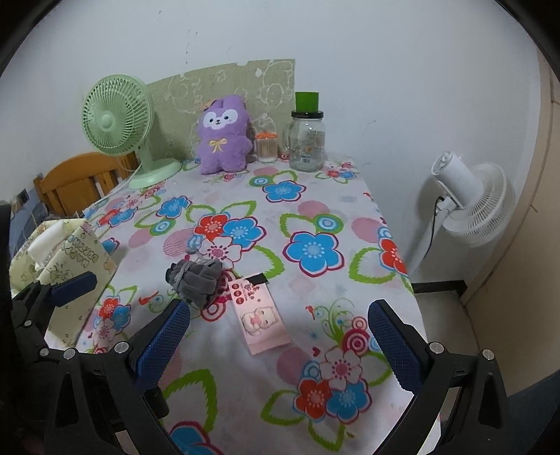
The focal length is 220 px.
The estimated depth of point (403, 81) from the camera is 39.8 centimeters.
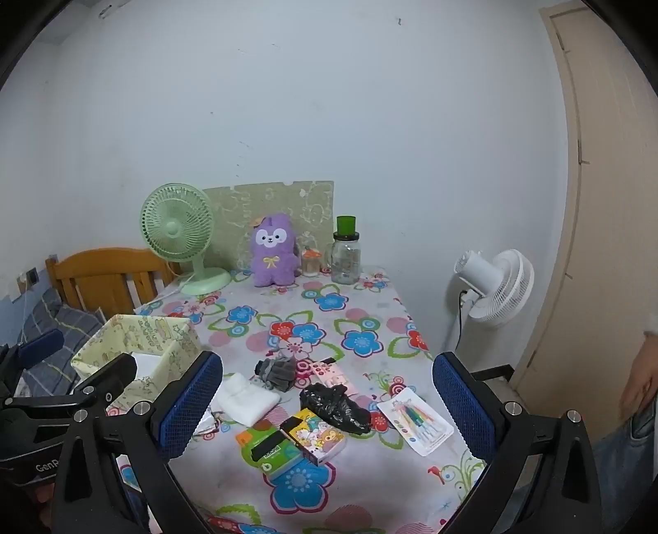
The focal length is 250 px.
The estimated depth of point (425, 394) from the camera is 34.6 centimeters.
